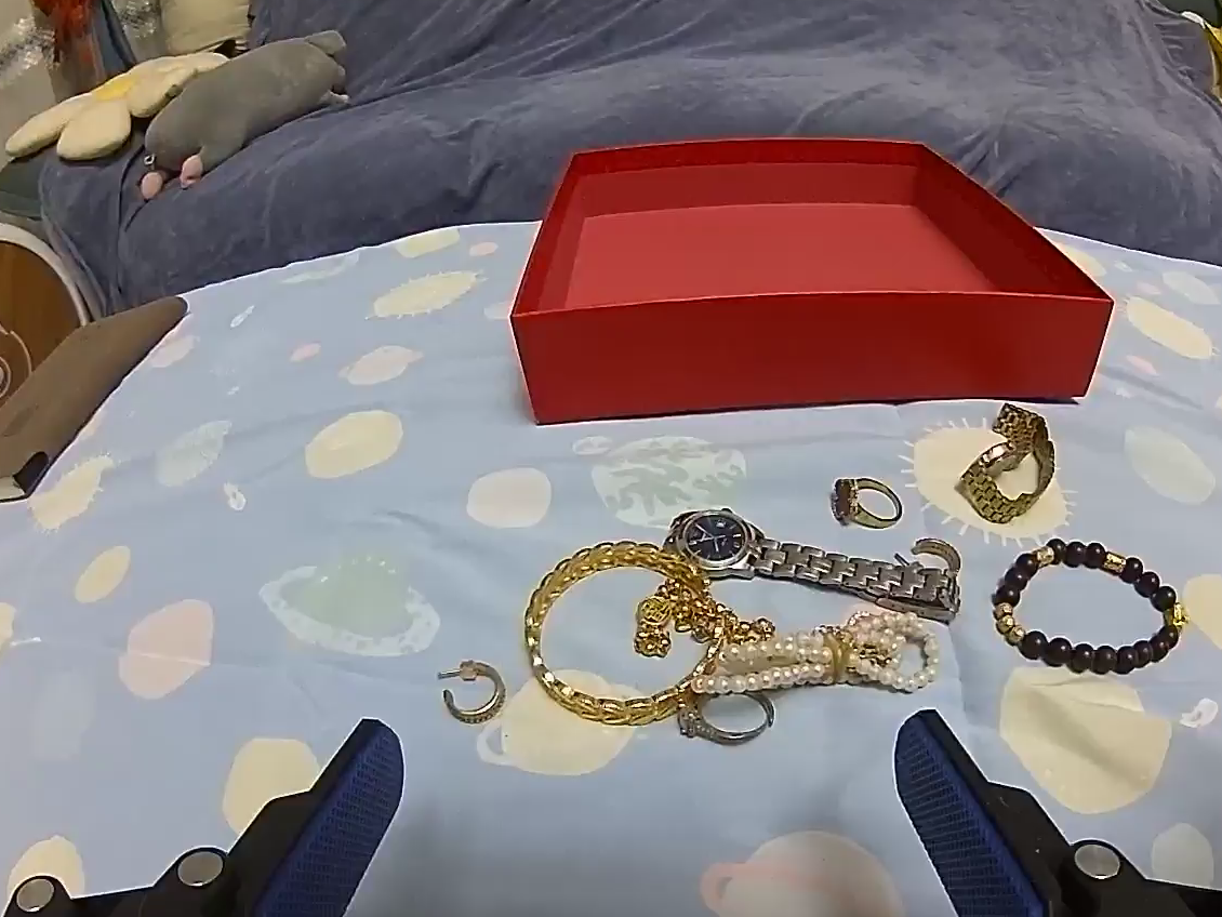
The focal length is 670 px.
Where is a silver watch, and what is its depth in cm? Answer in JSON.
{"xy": [713, 539], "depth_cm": 20.8}
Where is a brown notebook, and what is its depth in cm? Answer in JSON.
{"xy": [106, 339], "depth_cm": 36.9}
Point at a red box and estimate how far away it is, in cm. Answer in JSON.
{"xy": [779, 270], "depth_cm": 33.9}
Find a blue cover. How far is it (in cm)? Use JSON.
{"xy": [520, 22], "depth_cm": 93.1}
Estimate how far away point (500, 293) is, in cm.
34.7
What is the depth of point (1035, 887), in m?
0.065
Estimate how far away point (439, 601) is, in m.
0.203
